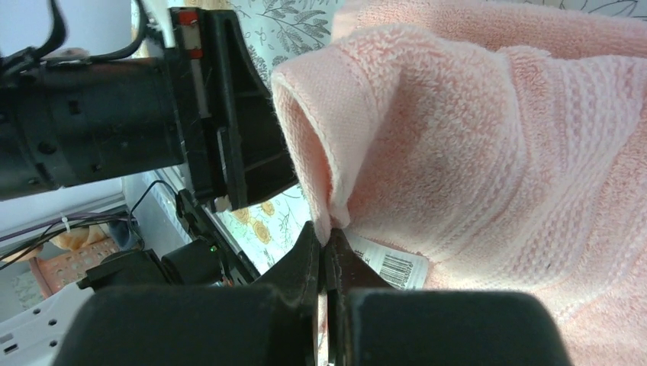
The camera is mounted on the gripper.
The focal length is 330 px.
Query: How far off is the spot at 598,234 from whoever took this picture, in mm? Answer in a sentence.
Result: Measured from the camera, the spot at 598,234 is 126 mm away.
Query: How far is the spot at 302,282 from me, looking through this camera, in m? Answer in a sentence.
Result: From where the picture was taken, the spot at 302,282 is about 0.078 m away.
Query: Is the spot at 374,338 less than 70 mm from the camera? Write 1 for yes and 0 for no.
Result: 1
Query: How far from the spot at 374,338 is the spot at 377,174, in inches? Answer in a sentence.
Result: The estimated distance from the spot at 374,338 to the spot at 377,174 is 4.3 in.
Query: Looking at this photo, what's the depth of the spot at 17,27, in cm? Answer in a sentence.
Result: The estimated depth of the spot at 17,27 from the camera is 37.1 cm.
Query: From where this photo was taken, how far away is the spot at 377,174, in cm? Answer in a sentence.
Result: The z-distance from the camera to the spot at 377,174 is 13.6 cm.
